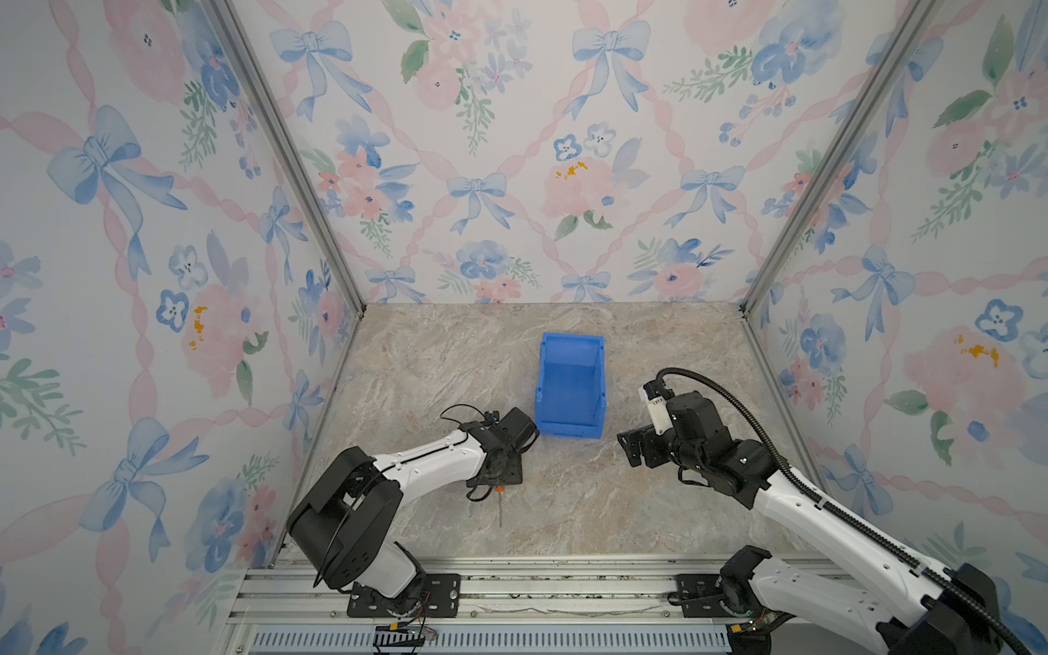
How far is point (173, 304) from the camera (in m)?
0.598
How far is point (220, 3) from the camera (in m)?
0.679
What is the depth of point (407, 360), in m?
1.104
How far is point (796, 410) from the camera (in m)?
1.053
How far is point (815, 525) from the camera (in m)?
0.481
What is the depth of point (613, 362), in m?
1.100
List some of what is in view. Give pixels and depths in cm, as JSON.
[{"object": "perforated metal vent strip", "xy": [335, 641], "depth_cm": 71.5}]
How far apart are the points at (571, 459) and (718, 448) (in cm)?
39.3
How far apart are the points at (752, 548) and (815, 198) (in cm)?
78.7
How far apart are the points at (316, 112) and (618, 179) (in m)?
0.664
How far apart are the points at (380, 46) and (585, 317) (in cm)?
78.4
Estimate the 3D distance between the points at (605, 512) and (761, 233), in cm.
80.8
